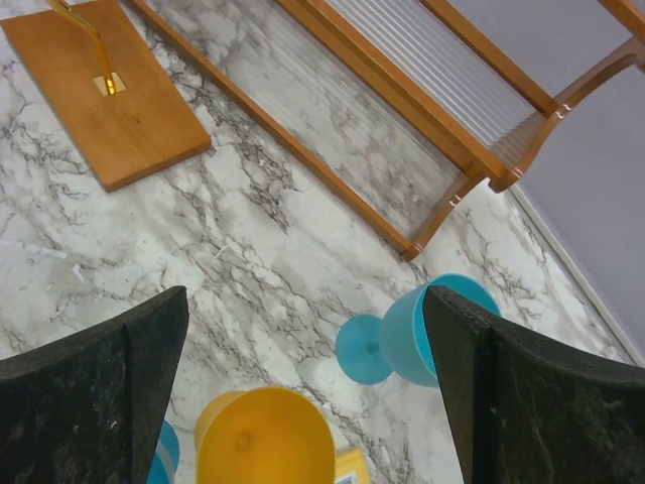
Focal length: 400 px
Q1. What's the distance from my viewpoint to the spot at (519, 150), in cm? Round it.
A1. ~37 centimetres

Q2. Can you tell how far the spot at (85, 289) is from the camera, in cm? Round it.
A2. ~37 centimetres

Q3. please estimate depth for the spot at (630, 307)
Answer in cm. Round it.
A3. ~55 centimetres

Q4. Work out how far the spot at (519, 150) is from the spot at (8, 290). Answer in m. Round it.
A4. ~0.48 metres

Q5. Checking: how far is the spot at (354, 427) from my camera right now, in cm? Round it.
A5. ~40 centimetres

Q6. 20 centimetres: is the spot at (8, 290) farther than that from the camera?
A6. yes

